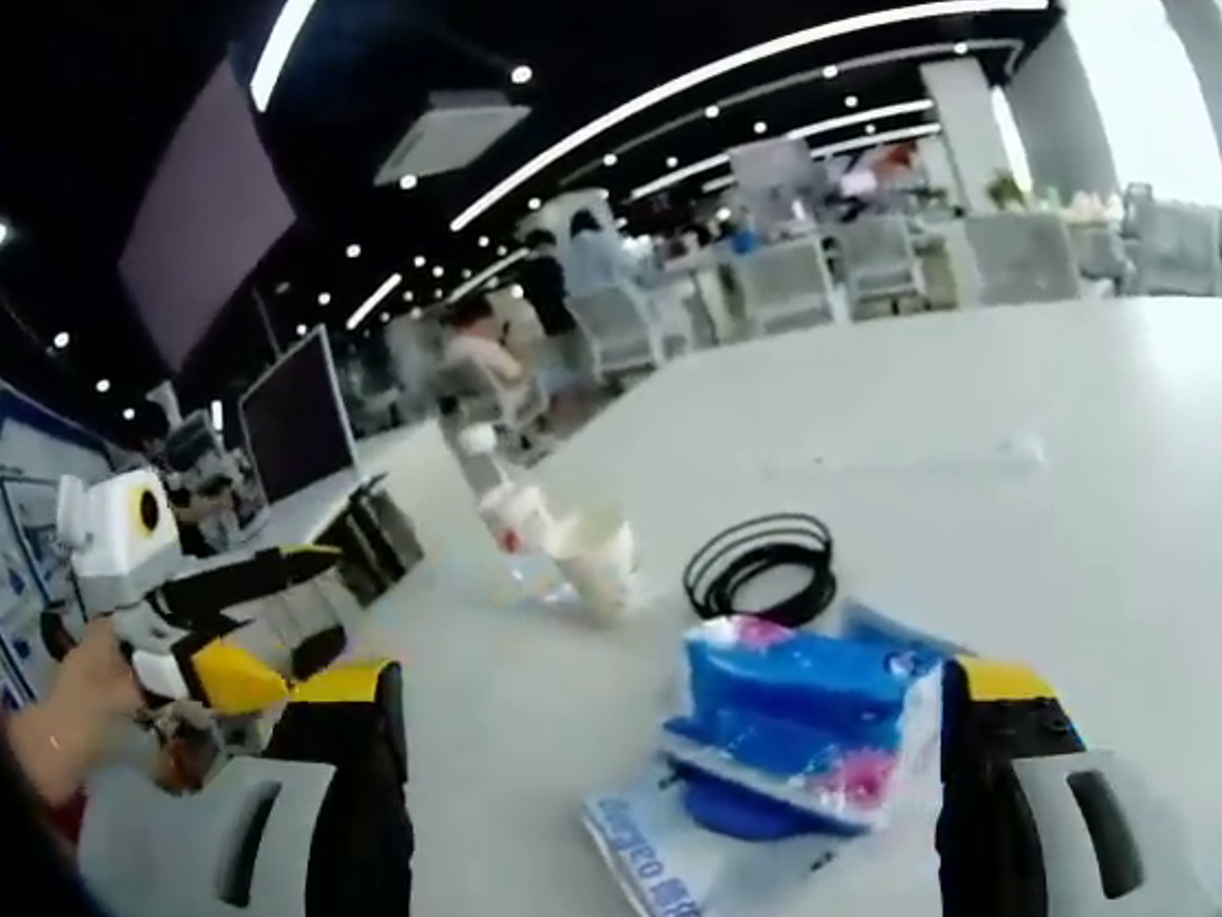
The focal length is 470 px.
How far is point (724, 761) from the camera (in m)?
0.201
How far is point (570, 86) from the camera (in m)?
2.807
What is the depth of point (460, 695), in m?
0.335
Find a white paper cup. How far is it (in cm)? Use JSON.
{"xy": [587, 559], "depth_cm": 33.0}
